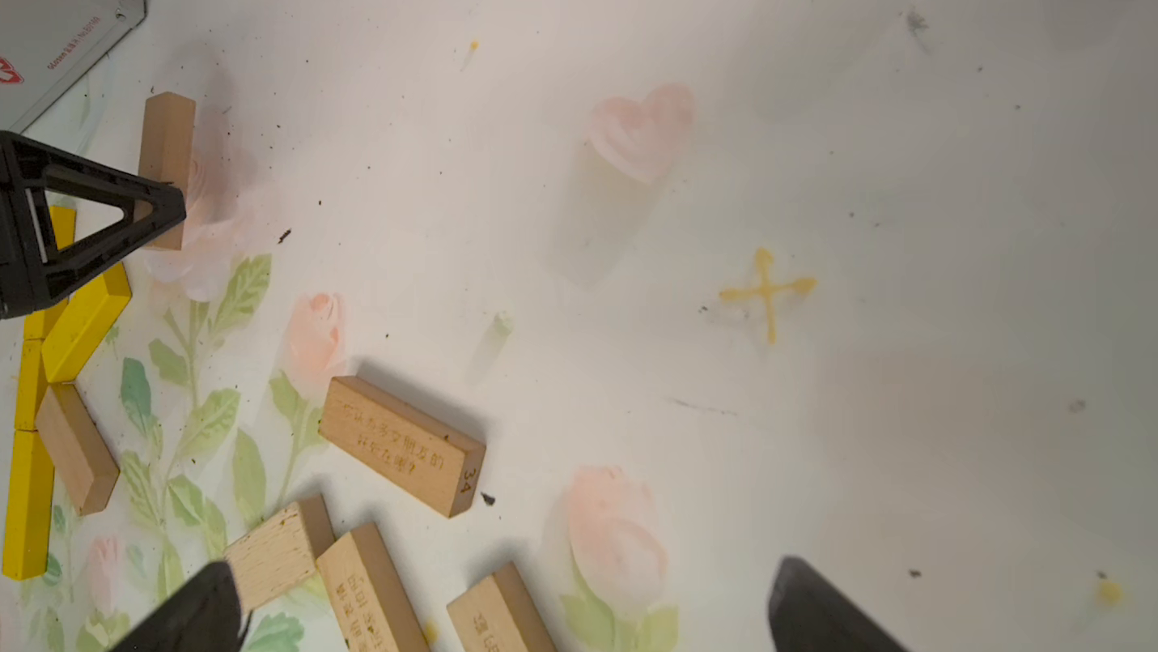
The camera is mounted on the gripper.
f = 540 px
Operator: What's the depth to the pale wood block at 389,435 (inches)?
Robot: Approx. 8.7 in.
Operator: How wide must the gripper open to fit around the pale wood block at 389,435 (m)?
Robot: Approx. 0.028 m.
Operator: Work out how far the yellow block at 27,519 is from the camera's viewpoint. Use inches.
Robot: Approx. 14.9 in.
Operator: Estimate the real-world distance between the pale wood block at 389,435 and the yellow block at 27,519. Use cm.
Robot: Approx. 34.1 cm.
